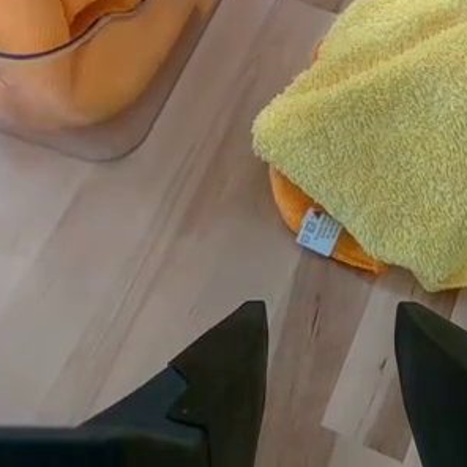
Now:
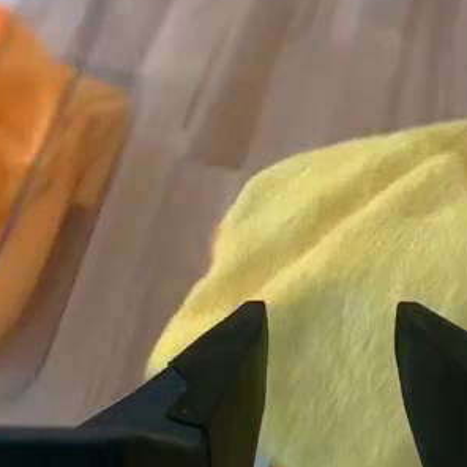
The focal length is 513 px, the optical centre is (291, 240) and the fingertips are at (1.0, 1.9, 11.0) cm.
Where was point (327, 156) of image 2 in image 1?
out of view
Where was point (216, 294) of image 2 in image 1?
[318, 80]
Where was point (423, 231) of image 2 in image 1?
out of view
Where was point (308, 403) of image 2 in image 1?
[387, 170]
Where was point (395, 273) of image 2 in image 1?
out of view
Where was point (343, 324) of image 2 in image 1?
[434, 104]
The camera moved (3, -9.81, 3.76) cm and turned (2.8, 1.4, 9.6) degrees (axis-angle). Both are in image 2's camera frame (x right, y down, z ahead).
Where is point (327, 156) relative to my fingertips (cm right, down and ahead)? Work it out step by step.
Match in image 1: out of view, so can't triangulate
Estimated depth ~ 26.0 cm
Right of the camera = (x - centre x) * depth / focal length = (327 - 291) * 26.0 / 513 = 1.8 cm
Down from the camera = (y - centre y) * depth / focal length = (156 - 240) * 26.0 / 513 = -4.3 cm
From the fingertips = (right, down, depth) - fingertips = (1.8, -4.3, 26.0) - (1.0, 1.9, 11.0) = (0.8, -6.2, 15.0) cm
If I closed now, would that point be between the fingertips? no
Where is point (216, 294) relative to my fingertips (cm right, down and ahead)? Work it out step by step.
Match in image 1: (318, 80)
Lens distortion: small
Corrected for the turn = (318, 80) rotated by (-2.8, -1.4, -9.6) degrees = (281, 106)
Shift in y = 106 - 294 = -188 px
Pixels from centre = 106 - 240 = -134 px
Depth = (focal length * move down - pixels from centre * move ahead) / shift = (513 * (-9.81) - (-134) * 3.76) / (-188) = (-5032.53 - (-503.84)) / (-188) = -4528.69 / (-188) = 24.1 cm
Right of the camera = (x - centre x) * depth / focal length = (216 - 291) * 24.1 / 513 = -3.5 cm
Down from the camera = (y - centre y) * depth / focal length = (294 - 240) * 24.1 / 513 = 2.5 cm
From the fingertips = (right, down, depth) - fingertips = (-3.5, 2.5, 24.1) - (1.0, 1.9, 11.0) = (-4.5, 0.6, 13.1) cm
If I closed now, would that point be between the fingertips? no
